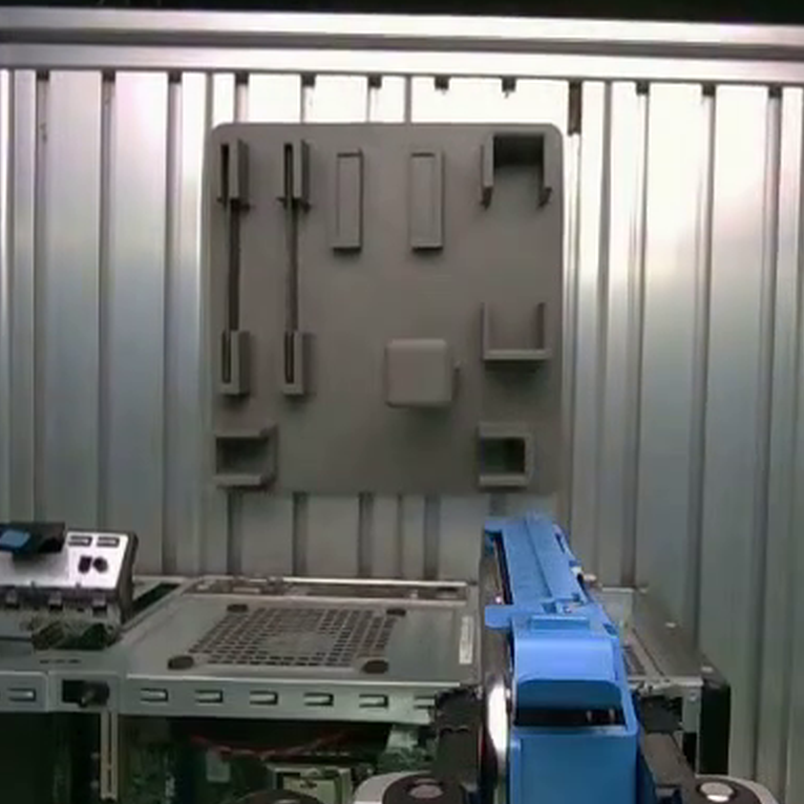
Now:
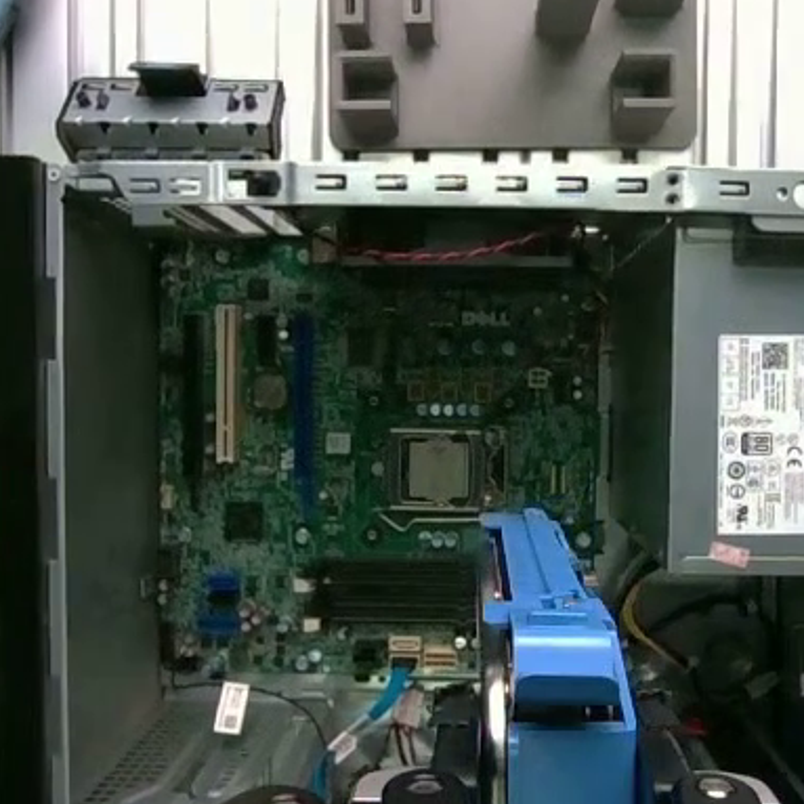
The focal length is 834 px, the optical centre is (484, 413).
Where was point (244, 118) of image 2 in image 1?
[93, 581]
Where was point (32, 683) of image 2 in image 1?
out of view
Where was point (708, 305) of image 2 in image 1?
hidden
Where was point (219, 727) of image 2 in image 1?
out of view
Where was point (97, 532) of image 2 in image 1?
out of view
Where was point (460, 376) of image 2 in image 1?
hidden
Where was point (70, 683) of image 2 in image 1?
out of view
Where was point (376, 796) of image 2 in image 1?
on the gripper
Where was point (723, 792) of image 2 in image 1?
on the gripper
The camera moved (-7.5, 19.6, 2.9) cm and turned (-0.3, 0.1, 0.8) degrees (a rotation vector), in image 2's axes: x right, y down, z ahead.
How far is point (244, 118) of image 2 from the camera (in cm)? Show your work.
Same point in image 1: (93, 581)
Lens distortion: small
With the camera's turn undone = (93, 581) rotated by (0.3, -0.1, -0.8) degrees = (94, 582)
Disparity in y = 582 - 118 = 464 px
Pixels from centre = 582 - 413 = 169 px
Depth = (focal length * move down - pixels from centre * move ahead) / disparity = (834 * 19.6 - 169 * 2.9) / 464 = (16346.4 - 490.1) / 464 = 15856.3 / 464 = 34.2 cm
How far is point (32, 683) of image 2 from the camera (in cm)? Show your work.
Same point in image 1: out of view, so can't triangulate
Depth by eye ~ 30.9 cm
